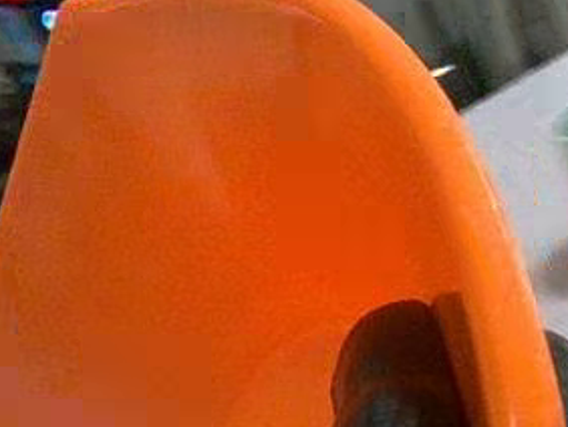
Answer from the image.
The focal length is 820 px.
| the surface at (450, 182) depth from viewpoint | 0.066 metres |
| the surface at (498, 369) range from camera | 0.059 metres |
| foreground pick, the surface at (319, 29) vs the surface at (480, 407) | The surface at (480, 407) |
| the surface at (480, 407) → the surface at (450, 182) length | 0.018 metres |
